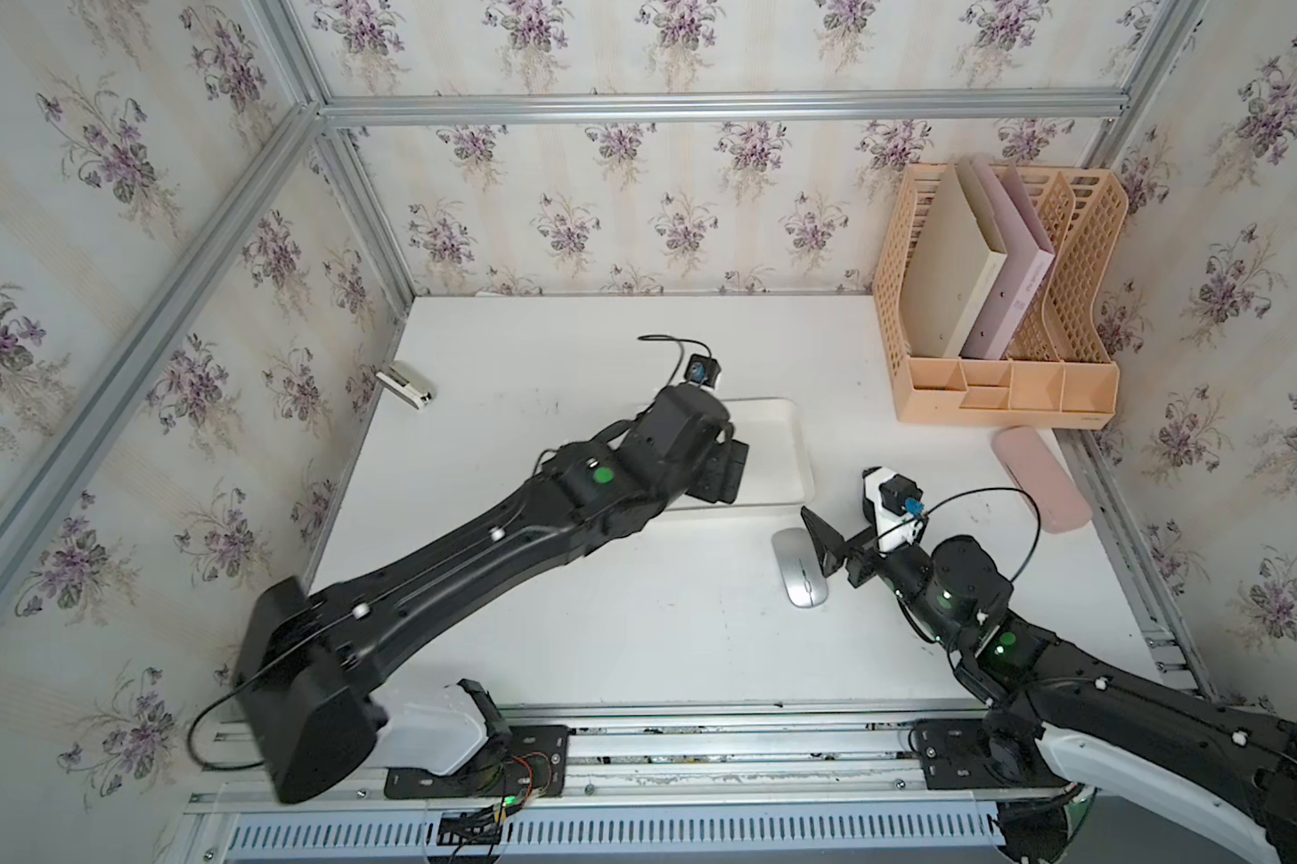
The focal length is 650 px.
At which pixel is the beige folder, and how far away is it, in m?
(951, 263), 1.018 m
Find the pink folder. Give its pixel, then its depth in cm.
(1026, 264), 88.2 cm
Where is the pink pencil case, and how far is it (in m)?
(1030, 460), 0.987 m
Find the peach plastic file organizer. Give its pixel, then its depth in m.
(1058, 368), 1.015 m
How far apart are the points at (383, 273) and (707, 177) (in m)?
0.613
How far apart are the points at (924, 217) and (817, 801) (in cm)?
86.6
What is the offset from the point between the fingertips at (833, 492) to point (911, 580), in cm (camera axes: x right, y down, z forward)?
6.1, 7.1, -10.4
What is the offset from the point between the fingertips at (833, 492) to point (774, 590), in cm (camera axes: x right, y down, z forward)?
-6.2, 14.9, 8.4
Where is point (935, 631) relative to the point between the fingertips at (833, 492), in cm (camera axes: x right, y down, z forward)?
7.8, 11.5, -12.8
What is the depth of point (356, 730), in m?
0.414
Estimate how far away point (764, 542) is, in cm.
92.2
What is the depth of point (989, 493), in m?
0.639
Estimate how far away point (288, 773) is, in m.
0.397
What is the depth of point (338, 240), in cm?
106.0
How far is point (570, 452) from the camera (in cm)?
54.2
